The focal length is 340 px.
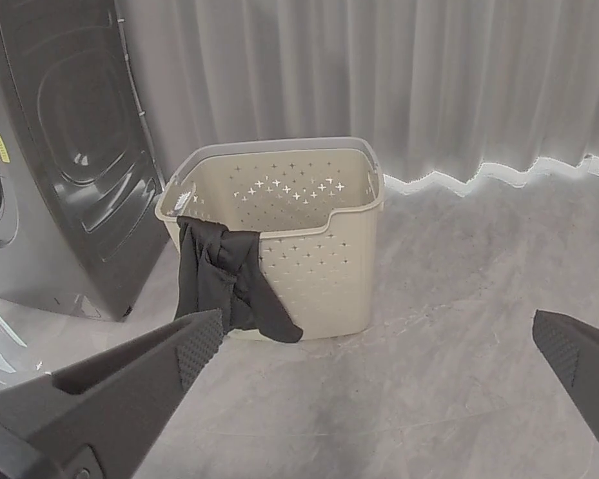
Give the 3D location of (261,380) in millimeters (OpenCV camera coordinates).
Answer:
(-81, 284, 687)

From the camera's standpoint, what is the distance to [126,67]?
741mm

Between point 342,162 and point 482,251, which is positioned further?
point 482,251

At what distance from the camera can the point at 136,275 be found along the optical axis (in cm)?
86.7

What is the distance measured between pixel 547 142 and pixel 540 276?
59.7 cm

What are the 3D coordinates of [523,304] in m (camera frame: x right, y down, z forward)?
(0.512, 0.181, 0.692)

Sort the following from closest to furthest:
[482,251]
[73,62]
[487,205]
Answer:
1. [73,62]
2. [482,251]
3. [487,205]

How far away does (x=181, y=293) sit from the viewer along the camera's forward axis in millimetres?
567

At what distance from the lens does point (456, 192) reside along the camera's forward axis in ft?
3.439

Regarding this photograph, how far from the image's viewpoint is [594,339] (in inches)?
2.71

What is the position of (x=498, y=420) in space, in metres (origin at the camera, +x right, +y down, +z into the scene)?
(0.338, 0.355, 0.532)

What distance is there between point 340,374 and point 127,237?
58.9cm

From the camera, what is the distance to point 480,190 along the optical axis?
1035 mm

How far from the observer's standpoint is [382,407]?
608 mm

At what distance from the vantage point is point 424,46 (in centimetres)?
77.3

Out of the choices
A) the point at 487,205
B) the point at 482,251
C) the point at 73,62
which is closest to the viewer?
the point at 73,62

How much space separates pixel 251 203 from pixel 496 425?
2.228 feet

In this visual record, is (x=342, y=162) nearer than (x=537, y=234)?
Yes

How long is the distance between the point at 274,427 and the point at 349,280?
1.014 feet

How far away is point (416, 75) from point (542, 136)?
546mm

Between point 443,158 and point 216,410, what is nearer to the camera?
point 216,410

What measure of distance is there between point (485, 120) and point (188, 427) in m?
1.103

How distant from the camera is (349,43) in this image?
0.777 m
